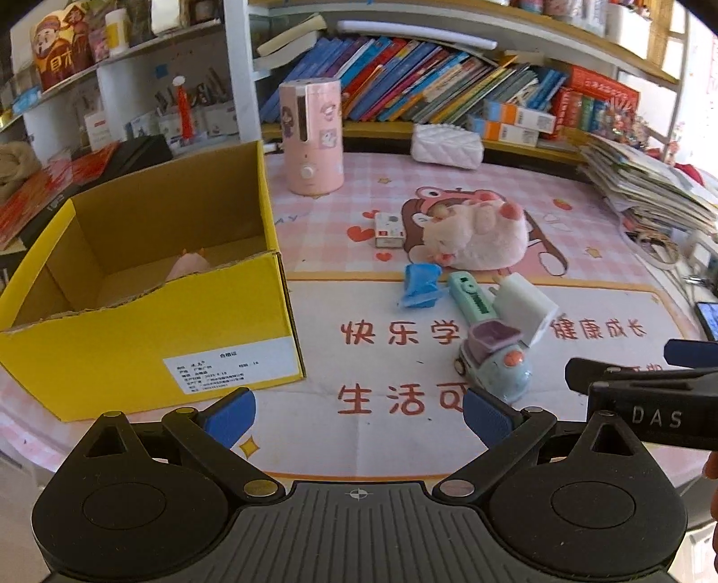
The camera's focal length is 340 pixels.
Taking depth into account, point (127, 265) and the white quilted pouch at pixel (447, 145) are 509 millimeters apart.
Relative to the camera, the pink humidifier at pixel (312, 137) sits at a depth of 387 millimeters.
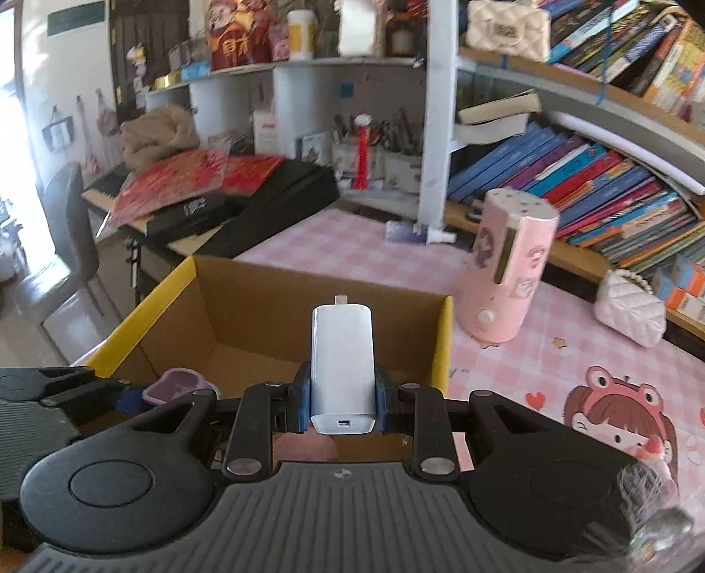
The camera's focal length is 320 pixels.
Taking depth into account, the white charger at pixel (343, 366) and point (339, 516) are 80 millimeters apart.
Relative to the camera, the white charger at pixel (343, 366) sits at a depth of 123 millimeters.
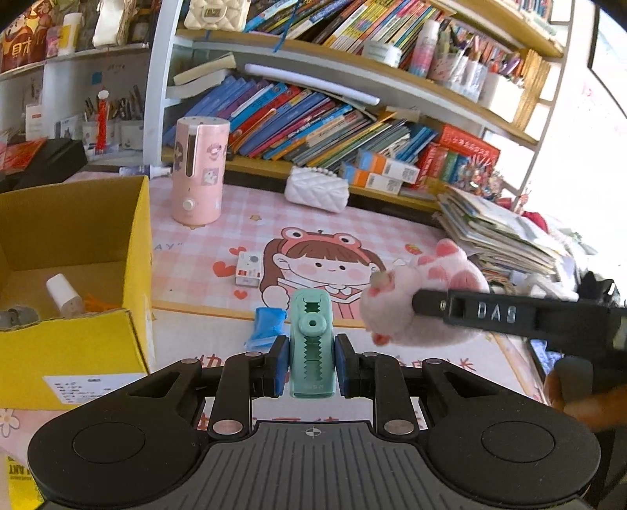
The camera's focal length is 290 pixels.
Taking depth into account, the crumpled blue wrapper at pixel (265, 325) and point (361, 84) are 663 millimeters apart.
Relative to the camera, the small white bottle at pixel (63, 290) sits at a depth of 209 millimeters.
